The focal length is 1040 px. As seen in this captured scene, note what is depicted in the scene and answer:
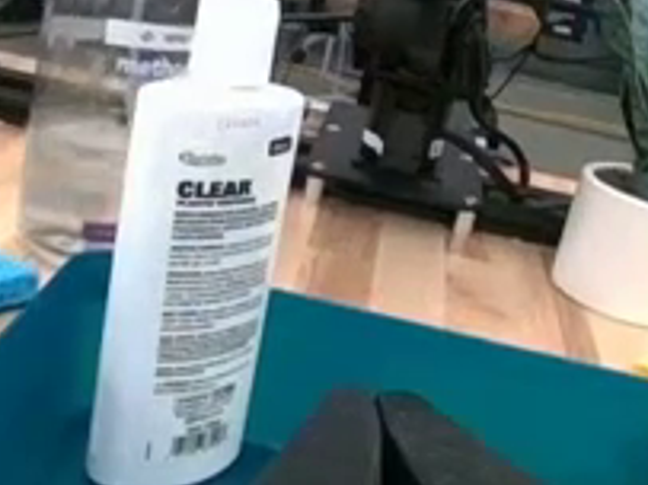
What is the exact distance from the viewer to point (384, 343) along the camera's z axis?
41.6 cm

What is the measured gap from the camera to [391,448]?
8.9cm

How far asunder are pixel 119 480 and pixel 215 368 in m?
0.055

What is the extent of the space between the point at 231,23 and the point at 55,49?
7.83 inches

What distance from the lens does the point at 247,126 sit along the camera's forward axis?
337 mm

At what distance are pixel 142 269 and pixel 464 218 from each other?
0.403 meters

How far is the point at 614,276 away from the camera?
0.649 meters

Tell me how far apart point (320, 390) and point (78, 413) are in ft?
0.326

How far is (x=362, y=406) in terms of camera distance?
0.099m

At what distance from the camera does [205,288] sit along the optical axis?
0.355 metres

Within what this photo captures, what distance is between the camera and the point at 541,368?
0.409m

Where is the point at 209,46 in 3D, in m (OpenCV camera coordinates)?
(-0.038, -0.064, 0.339)

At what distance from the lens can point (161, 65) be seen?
0.493 meters

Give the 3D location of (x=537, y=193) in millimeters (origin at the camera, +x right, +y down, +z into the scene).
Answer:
(164, -38, 807)

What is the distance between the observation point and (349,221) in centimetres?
70.0

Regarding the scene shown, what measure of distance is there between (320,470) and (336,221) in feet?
2.008

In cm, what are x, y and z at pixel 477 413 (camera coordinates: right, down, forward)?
(6.1, 6.9, 41.8)
